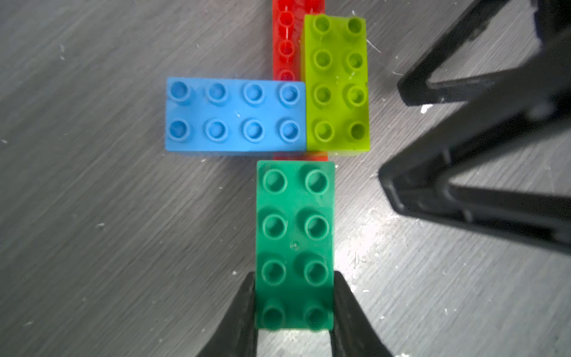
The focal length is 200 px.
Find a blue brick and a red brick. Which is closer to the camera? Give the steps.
Blue brick: at (235, 114), depth ≈ 8.8 cm
Red brick: at (285, 40), depth ≈ 11.1 cm
Depths: 8.8 < 11.1
Closer: blue brick
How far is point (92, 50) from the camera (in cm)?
12.3
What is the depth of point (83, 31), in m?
0.123
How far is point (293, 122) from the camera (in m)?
0.087
